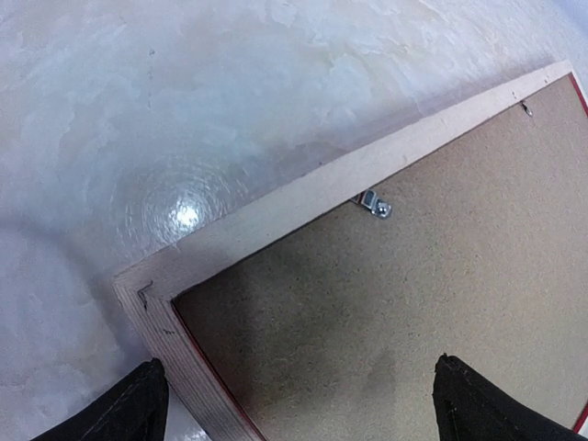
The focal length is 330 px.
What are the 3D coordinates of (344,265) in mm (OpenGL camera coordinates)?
(21, -19, -135)

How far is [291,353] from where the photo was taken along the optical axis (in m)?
0.123

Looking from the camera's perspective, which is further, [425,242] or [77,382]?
[425,242]

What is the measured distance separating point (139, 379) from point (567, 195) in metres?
0.310

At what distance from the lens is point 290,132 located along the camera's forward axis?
13.8 cm

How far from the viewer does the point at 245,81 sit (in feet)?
0.441

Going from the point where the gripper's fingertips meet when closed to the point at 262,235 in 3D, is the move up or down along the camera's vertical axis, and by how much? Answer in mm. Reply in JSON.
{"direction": "up", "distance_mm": 45}

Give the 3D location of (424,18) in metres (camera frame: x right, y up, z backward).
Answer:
(0.089, 0.139, -0.181)

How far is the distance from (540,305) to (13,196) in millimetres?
306

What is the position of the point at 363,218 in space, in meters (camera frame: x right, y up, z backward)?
(0.030, 0.001, -0.141)

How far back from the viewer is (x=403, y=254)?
145mm

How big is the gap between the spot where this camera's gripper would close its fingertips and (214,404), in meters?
0.035

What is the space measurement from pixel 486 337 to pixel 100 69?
0.241 metres

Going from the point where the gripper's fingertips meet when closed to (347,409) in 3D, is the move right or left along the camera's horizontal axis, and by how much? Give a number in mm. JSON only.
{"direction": "right", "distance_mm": 22}

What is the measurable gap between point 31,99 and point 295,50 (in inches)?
5.00

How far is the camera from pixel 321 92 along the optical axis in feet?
0.478

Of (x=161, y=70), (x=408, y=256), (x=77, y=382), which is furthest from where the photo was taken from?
(x=408, y=256)

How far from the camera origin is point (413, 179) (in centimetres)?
15.3

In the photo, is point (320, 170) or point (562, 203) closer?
point (320, 170)

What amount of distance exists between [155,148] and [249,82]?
0.051 meters

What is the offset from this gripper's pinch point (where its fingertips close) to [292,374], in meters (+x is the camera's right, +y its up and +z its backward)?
(-0.002, -0.011, -0.028)

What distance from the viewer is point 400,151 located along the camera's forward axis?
0.457ft

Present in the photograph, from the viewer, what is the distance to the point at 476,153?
17.1cm

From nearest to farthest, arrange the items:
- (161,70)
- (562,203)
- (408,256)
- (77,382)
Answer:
(77,382) → (161,70) → (408,256) → (562,203)

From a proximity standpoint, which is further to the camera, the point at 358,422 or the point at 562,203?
the point at 562,203

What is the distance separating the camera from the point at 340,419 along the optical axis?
0.408 feet

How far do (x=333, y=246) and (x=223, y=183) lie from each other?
0.052 m
